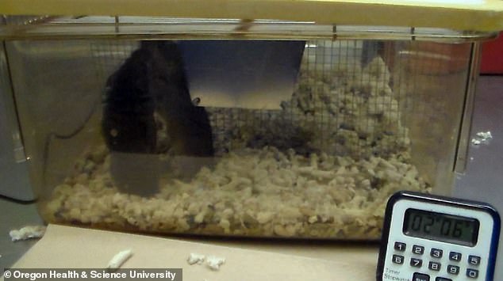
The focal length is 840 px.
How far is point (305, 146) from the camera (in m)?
0.553
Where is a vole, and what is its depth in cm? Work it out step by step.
Position in the image: (151, 112)
Endpoints: (151, 194), (154, 40)
Apparent size = sqrt((154 - 151)**2 + (194 - 40)**2) = 154 px
Real size ~ 10.0 cm
Depth = focal length * real size / apparent size = 840 * 10.0 / 154 = 54.5 cm
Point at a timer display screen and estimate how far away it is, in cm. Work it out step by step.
Position in the image: (441, 227)
Endpoints: (404, 221), (478, 233)
Apparent size = sqrt((478 - 404)**2 + (233 - 221)**2) = 75 px
Real size ~ 4.2 cm
Depth = focal length * real size / apparent size = 840 * 4.2 / 75 = 47.0 cm
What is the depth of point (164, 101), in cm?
53.8
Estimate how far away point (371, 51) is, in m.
0.523
